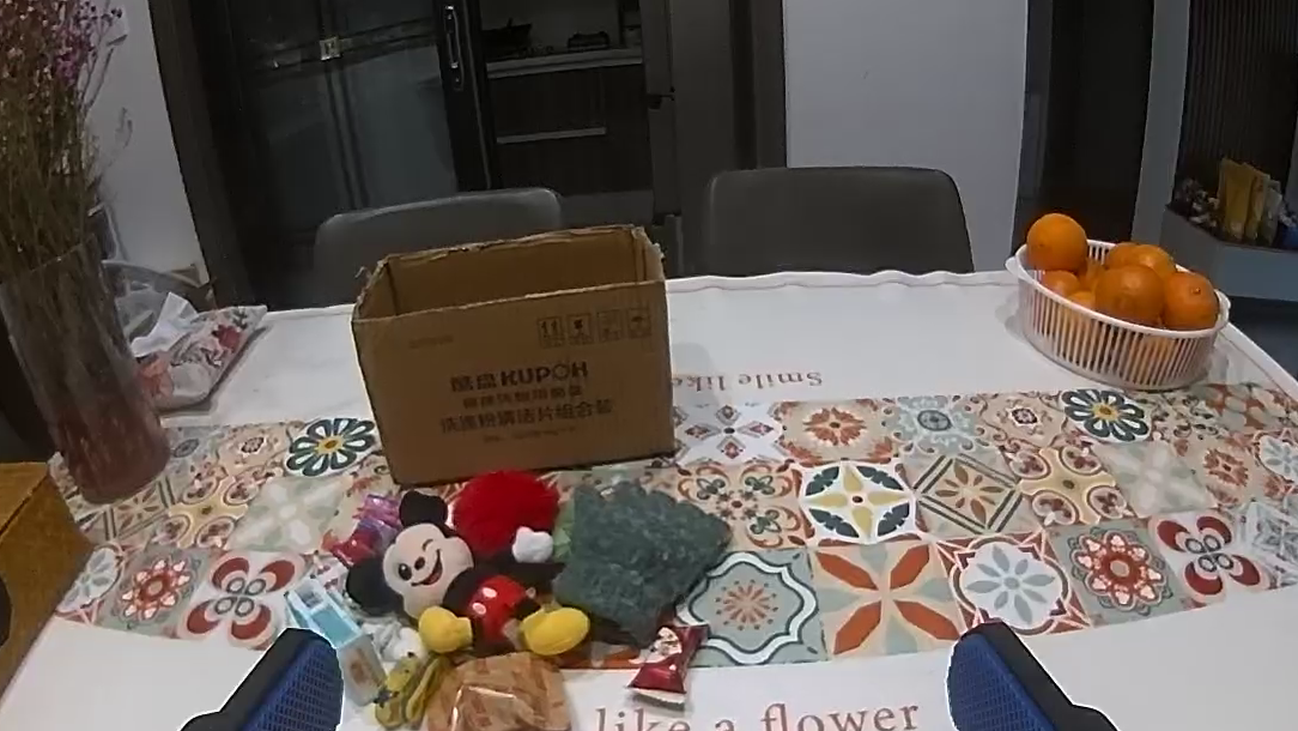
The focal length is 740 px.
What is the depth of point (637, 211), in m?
3.44
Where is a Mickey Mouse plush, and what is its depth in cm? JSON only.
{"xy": [471, 571], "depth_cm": 44.9}
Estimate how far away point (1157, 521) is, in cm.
47.7
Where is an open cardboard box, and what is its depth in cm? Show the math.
Location: (519, 361)
Edge pixels: (361, 373), (670, 335)
Size in the image = √((670 − 361)² + (373 − 335)²) = 311 px
Real size ≈ 23.5 cm
Depth = focal length × real size ÷ size in the image = 740 × 23.5 ÷ 311 = 55.9 cm
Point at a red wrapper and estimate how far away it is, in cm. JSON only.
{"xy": [668, 660], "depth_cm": 41.0}
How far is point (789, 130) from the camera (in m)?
1.59
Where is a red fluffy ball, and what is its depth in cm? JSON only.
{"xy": [507, 511], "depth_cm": 48.2}
